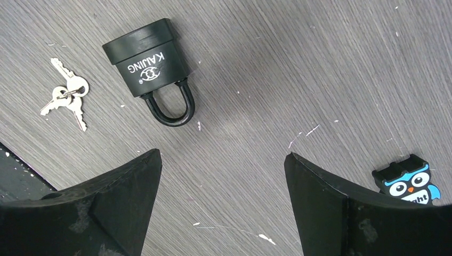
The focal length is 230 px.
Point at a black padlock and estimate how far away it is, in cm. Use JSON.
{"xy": [143, 53], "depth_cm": 18.0}
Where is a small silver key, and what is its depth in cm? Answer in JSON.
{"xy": [74, 106], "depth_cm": 22.1}
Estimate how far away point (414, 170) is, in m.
0.232
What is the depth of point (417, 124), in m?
0.233
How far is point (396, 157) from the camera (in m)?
0.246
